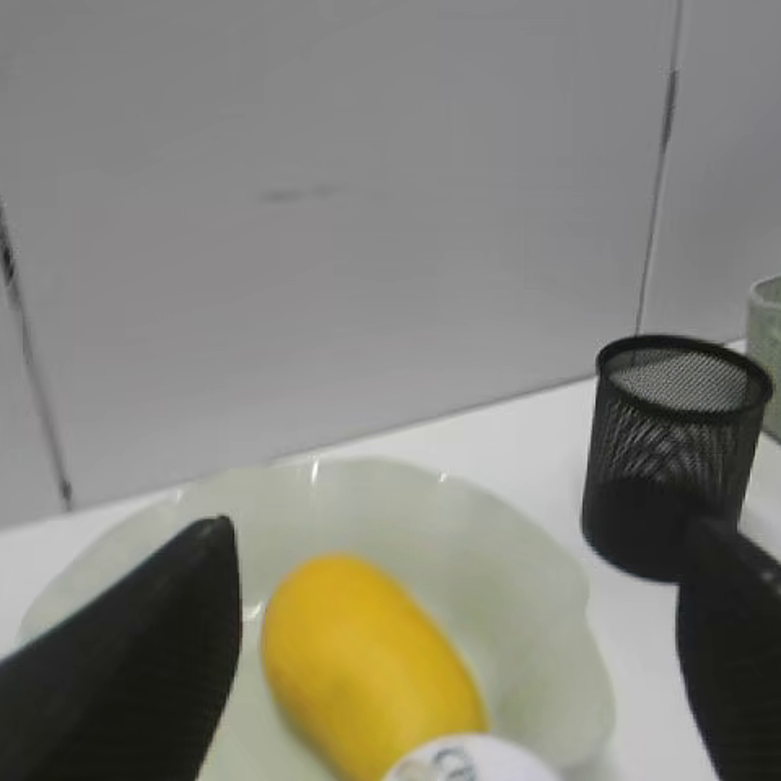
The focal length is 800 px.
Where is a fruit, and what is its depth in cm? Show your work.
Position in the image: (363, 674)
Edge pixels: (296, 725), (428, 619)
Size in pixels = √((428 - 296)² + (725 - 619)²) = 169 px
True size ≈ 6.0 cm
Depth = focal length · true size / size in pixels = 800 · 6.0 / 169 = 28.4 cm
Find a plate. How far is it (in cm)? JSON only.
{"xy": [490, 576], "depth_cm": 34.9}
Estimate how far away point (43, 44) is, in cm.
34.2
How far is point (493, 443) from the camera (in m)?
0.512
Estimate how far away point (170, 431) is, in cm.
44.3
